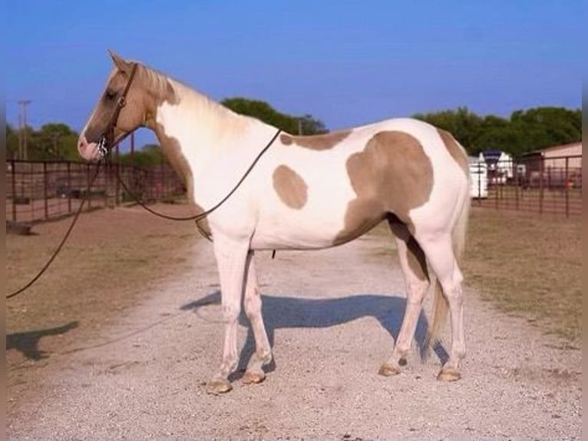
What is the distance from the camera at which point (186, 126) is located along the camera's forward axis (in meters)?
5.85

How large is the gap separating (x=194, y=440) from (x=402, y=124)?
2.70 metres

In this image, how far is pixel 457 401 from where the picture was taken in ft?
16.5

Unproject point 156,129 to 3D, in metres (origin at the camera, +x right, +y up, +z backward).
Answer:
(-1.04, 0.69, -5.93)

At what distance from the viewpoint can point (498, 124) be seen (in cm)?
6819

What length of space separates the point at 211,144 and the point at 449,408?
253cm

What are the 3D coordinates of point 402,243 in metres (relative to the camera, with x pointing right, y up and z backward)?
(0.86, -0.19, -6.21)

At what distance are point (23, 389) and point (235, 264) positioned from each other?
5.84 feet

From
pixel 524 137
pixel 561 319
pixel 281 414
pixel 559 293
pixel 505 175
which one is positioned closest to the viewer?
pixel 281 414

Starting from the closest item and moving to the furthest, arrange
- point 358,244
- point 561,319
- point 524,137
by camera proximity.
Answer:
point 561,319, point 358,244, point 524,137

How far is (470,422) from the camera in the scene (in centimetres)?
461

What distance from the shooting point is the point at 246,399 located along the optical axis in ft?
17.4

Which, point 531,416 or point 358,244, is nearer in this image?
point 531,416

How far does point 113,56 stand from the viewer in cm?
571

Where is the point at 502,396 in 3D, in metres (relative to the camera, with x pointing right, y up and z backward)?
(1.37, -1.15, -5.12)

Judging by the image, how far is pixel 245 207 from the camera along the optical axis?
554 cm

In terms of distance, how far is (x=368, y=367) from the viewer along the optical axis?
600cm

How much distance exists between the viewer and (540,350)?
21.1 feet

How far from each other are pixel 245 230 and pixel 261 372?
3.51ft

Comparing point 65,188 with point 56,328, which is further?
point 65,188

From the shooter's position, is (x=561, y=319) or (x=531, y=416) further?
(x=561, y=319)

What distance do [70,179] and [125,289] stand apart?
16169 millimetres

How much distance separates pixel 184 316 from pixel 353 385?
128 inches
